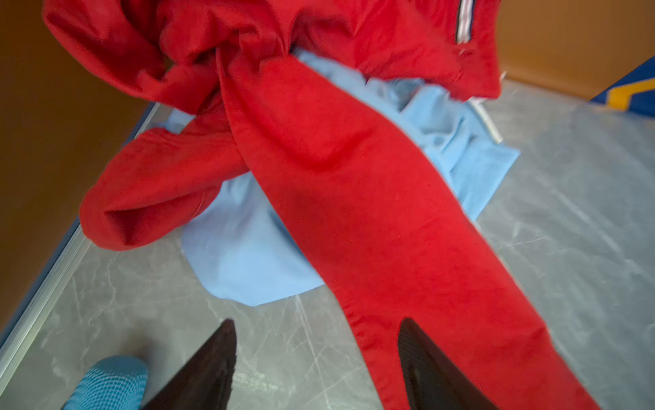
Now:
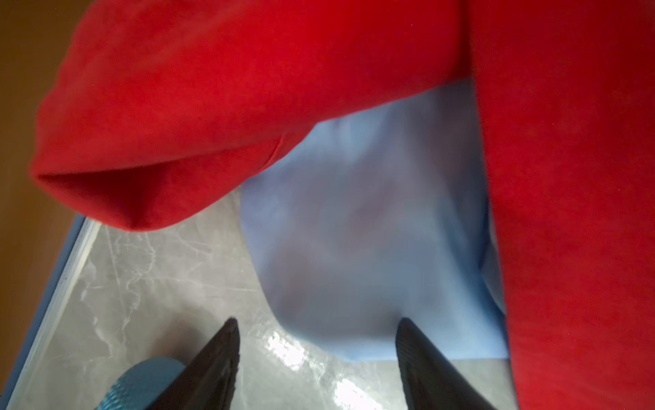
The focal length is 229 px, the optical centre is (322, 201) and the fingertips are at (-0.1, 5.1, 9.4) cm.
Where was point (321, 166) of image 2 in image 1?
[225, 208]
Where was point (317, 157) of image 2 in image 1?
[222, 206]
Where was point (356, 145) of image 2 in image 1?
[239, 198]
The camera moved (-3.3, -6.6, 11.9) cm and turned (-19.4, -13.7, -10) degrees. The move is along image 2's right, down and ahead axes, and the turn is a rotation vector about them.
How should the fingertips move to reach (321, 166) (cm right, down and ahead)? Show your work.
Same point in image 1: (225, 208)
Lens distortion: small
Corrected for the turn = (225, 208) rotated by (19.4, 13.7, 10) degrees = (288, 118)
Disparity in y = 118 − 166 = -48 px
Pixels from centre = 118 − 201 = -83 px
Depth = (focal length × move down − pixels from centre × move ahead) / disparity = (229 × (-6.6) − (-83) × 11.9) / (-48) = (-1511.4 − (-987.7)) / (-48) = -523.7 / (-48) = 10.9 cm
Right of the camera = (x − centre x) × depth / focal length = (321 − 322) × 10.9 / 229 = 0.0 cm
Down from the camera = (y − centre y) × depth / focal length = (166 − 201) × 10.9 / 229 = -1.7 cm
From the fingertips = (right, down, depth) − fingertips = (0.0, -1.7, 10.9) − (-0.1, 5.1, 9.4) = (0.1, -6.8, 1.5) cm
Between the fingers? no
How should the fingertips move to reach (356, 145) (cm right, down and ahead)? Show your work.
Same point in image 1: (239, 198)
Lens distortion: small
Corrected for the turn = (239, 198) rotated by (19.4, 13.7, 10) degrees = (302, 109)
Disparity in x = 302 − 356 = -54 px
Pixels from centre = 302 − 322 = -20 px
Depth = (focal length × move right − pixels from centre × move ahead) / disparity = (229 × (-3.3) − (-20) × 11.9) / (-54) = (-755.7 − (-238)) / (-54) = -517.7 / (-54) = 9.6 cm
Right of the camera = (x − centre x) × depth / focal length = (356 − 322) × 9.6 / 229 = 1.4 cm
Down from the camera = (y − centre y) × depth / focal length = (145 − 201) × 9.6 / 229 = -2.3 cm
From the fingertips = (right, down, depth) − fingertips = (1.4, -2.3, 9.6) − (-0.1, 5.1, 9.4) = (1.5, -7.4, 0.2) cm
Between the fingers? no
